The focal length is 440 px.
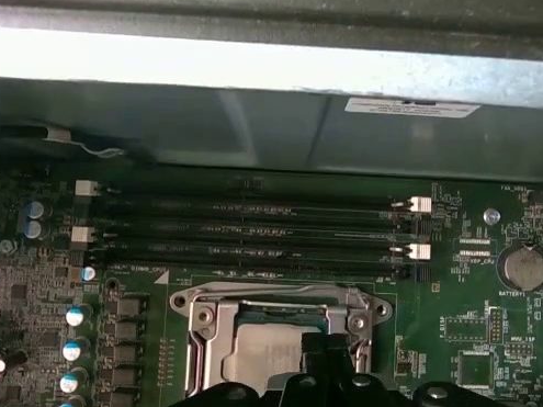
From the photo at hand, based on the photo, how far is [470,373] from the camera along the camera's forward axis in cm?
20.0

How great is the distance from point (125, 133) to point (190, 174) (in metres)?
0.047

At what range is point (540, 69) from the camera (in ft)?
0.189

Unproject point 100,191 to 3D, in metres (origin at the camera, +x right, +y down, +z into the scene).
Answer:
(-0.076, -0.005, 0.197)

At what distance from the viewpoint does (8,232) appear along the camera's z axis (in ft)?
0.688

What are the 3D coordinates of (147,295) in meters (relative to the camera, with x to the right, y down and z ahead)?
(-0.057, 0.042, 0.206)

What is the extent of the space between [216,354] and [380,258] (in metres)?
0.086

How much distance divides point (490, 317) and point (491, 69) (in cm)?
17.7

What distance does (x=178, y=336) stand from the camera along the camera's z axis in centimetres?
20.4

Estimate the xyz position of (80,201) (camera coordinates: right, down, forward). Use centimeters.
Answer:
(-8.2, -0.1, 19.3)

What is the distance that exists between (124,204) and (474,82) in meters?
0.178

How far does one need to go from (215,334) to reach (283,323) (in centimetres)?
3.1

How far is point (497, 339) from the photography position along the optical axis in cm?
20.1

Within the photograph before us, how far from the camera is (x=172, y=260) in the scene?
0.206 meters

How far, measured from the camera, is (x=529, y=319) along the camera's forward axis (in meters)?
0.201

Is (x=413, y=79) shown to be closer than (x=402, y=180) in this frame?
Yes

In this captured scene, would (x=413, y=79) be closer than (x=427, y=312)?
Yes

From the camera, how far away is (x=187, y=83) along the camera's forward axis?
0.195 feet

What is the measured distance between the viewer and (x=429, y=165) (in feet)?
0.583

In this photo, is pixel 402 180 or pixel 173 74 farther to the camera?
pixel 402 180

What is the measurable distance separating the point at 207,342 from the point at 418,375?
0.322 feet
